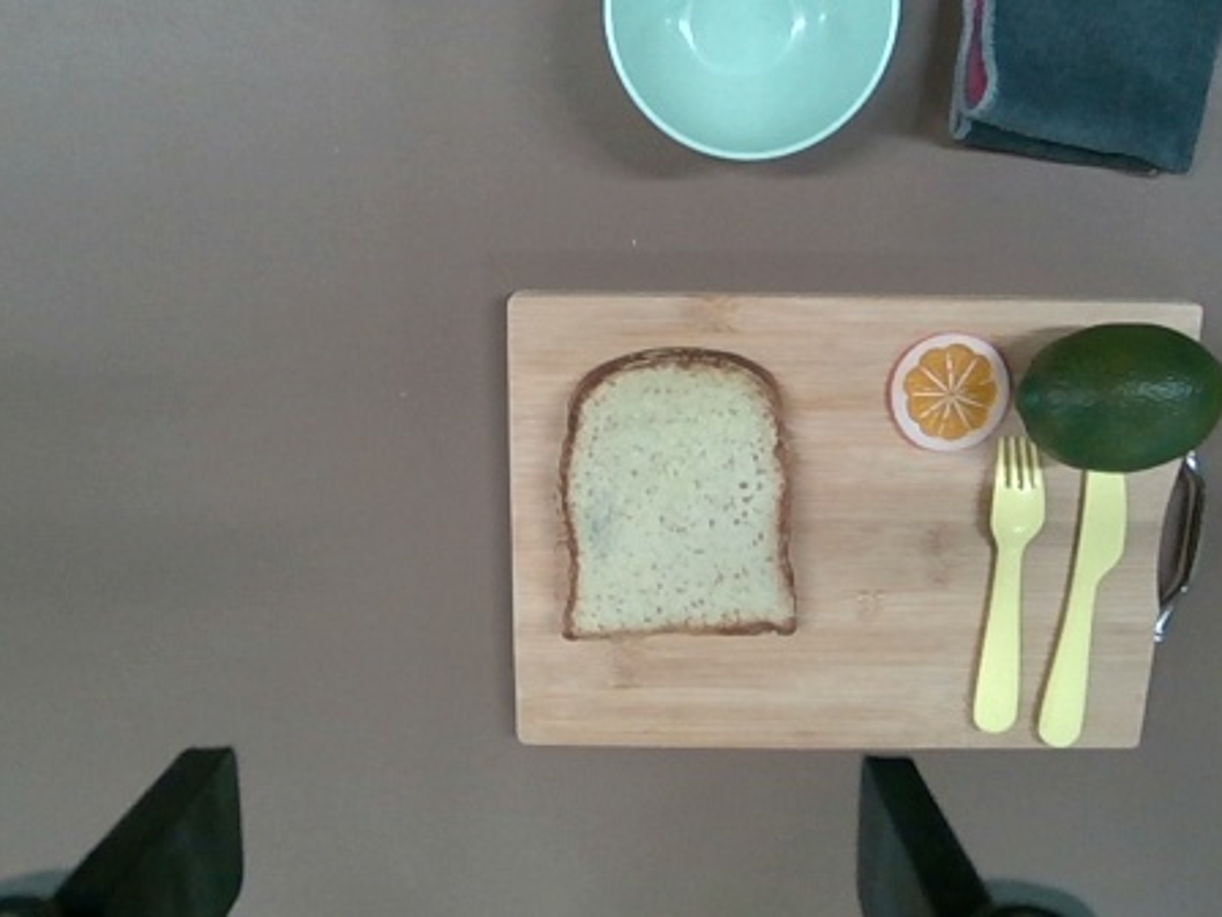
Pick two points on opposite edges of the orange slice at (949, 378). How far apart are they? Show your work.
Physical span ≈ 5.6 cm
Endpoints: (949, 334), (949, 448)
Span in pixels = 448 - 334 = 114 px
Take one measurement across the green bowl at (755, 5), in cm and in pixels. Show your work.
Physical span ≈ 11.9 cm
Endpoints: (606, 5), (898, 5)
Span in pixels = 898 - 606 = 292 px
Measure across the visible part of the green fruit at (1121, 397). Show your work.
Physical span ≈ 6.4 cm
Endpoints: (1121, 323), (1121, 470)
Span in pixels = 470 - 323 = 147 px
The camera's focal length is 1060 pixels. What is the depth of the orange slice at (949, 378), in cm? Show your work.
Depth = focal length · physical span / span in pixels = 1060 · 5.6 / 114 = 52.1 cm
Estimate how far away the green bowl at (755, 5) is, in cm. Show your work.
Depth = focal length · physical span / span in pixels = 1060 · 11.9 / 292 = 43.2 cm
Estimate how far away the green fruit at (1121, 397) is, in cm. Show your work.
Depth = focal length · physical span / span in pixels = 1060 · 6.4 / 147 = 46.1 cm
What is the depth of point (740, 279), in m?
0.51
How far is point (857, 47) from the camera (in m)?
0.44
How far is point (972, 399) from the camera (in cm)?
50.4
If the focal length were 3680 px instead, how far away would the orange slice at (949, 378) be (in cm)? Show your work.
Depth = focal length · physical span / span in pixels = 3680 · 5.6 / 114 = 180.8 cm
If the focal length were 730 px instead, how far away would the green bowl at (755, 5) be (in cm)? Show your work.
Depth = focal length · physical span / span in pixels = 730 · 11.9 / 292 = 29.8 cm
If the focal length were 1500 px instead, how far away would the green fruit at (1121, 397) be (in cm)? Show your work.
Depth = focal length · physical span / span in pixels = 1500 · 6.4 / 147 = 65.3 cm
